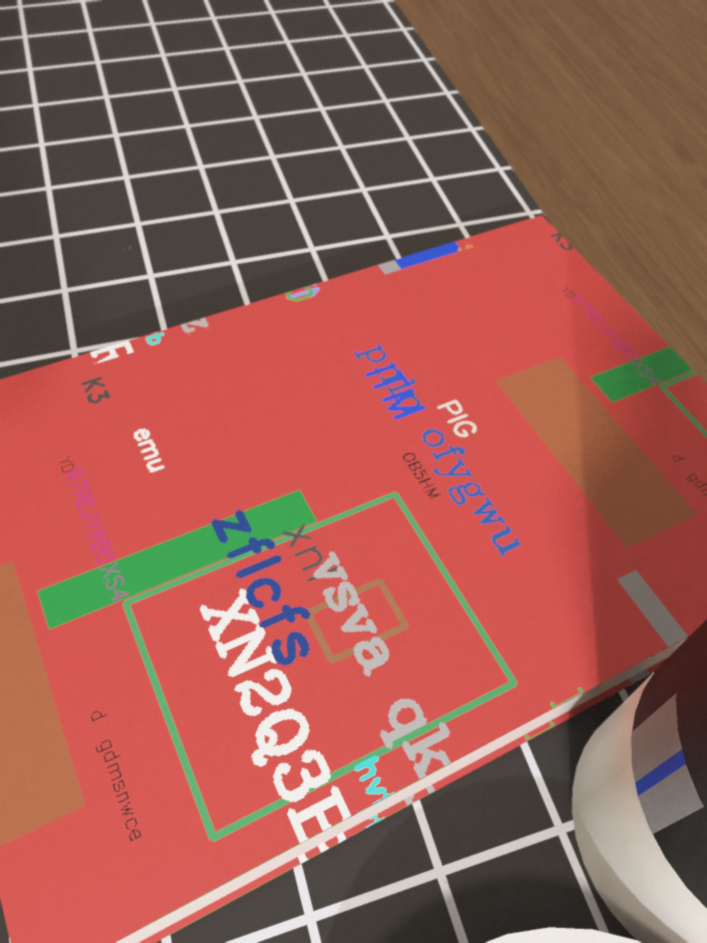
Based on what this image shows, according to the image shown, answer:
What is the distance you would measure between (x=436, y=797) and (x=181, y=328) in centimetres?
14.1

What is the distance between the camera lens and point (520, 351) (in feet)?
0.740

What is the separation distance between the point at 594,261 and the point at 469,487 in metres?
1.209

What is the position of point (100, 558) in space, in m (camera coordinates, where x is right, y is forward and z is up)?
(-0.058, 0.181, -0.020)

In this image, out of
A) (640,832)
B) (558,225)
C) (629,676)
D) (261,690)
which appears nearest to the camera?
(640,832)

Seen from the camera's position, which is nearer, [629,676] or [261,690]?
[261,690]

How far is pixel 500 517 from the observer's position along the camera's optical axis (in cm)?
19.3

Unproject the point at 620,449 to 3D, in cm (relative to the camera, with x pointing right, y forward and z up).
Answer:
(7.0, 20.7, 0.6)

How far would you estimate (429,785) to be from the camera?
0.583 feet

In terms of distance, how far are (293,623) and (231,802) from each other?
0.128 ft

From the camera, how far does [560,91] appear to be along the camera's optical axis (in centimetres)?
159.2

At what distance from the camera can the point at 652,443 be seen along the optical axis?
20.8 cm

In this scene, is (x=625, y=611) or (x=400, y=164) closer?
(x=625, y=611)

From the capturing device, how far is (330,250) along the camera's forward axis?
284 mm

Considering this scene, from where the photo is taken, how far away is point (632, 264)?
129.3cm

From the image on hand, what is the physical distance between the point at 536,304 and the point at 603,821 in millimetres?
145

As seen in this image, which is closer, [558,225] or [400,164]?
[400,164]

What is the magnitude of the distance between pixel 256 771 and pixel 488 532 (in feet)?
0.252

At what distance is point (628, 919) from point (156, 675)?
0.110 meters

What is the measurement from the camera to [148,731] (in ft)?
0.521

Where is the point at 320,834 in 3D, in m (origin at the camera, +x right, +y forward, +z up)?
(-0.007, 0.161, -0.075)

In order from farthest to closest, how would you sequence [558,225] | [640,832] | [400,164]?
[558,225], [400,164], [640,832]

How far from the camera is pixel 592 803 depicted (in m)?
0.165
